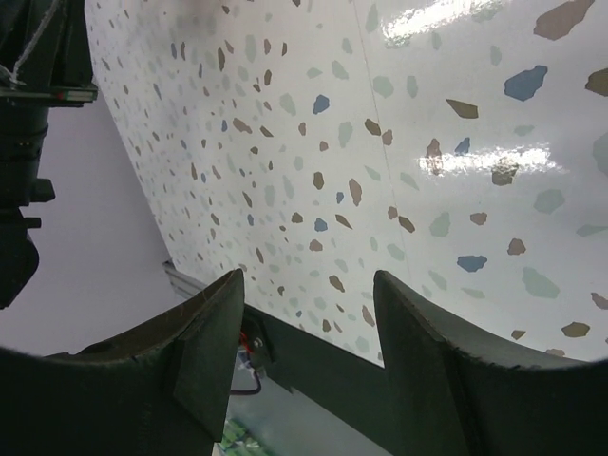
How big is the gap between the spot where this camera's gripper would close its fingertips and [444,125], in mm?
117

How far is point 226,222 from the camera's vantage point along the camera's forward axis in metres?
0.471

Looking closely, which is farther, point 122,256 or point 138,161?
point 122,256

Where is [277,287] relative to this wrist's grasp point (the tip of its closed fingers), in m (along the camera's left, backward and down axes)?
(0.038, -0.285, 0.044)

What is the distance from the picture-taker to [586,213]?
0.546 ft

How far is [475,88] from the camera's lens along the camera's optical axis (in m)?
0.181

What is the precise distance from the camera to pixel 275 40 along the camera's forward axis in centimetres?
27.0

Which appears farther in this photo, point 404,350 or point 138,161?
point 138,161

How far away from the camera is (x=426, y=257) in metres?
0.249

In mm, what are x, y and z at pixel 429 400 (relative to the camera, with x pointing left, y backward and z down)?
(-26, -80, 36)

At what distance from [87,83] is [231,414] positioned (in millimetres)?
813

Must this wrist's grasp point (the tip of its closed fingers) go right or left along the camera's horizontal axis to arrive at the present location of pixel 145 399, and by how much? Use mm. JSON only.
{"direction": "left", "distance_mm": 26}

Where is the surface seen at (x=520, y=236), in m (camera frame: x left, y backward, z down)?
(-0.109, -0.194, 0.001)

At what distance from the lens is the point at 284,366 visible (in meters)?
0.506

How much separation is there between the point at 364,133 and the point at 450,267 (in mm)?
103

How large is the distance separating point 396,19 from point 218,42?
187 mm

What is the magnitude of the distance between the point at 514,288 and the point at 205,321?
181 mm

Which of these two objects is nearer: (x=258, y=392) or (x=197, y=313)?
(x=197, y=313)

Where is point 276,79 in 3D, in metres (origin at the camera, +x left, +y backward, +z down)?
(0.027, -0.287, -0.119)

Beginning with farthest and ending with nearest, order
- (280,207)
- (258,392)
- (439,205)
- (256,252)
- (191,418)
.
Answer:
(258,392)
(256,252)
(280,207)
(439,205)
(191,418)

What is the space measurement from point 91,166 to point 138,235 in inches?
6.06

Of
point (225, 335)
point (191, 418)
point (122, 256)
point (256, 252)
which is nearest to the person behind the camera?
point (191, 418)

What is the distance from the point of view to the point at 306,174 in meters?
0.308

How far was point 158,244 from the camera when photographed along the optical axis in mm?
779

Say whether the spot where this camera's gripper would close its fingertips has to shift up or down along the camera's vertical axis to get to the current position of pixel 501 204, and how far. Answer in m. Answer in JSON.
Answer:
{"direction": "up", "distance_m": 0.033}

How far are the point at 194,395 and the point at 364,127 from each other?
0.199 meters

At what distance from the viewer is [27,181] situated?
12.12 inches
